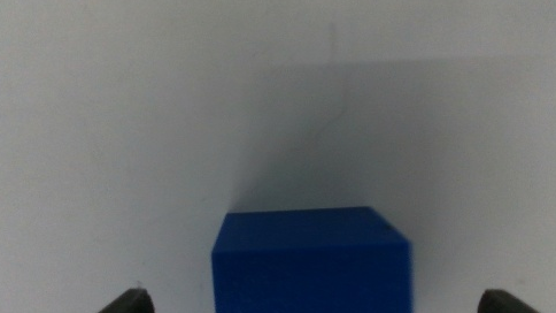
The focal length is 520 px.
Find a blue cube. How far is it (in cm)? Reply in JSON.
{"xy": [313, 266], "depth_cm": 12.8}
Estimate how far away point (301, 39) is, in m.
0.169
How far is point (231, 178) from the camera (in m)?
0.174
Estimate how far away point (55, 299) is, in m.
0.178
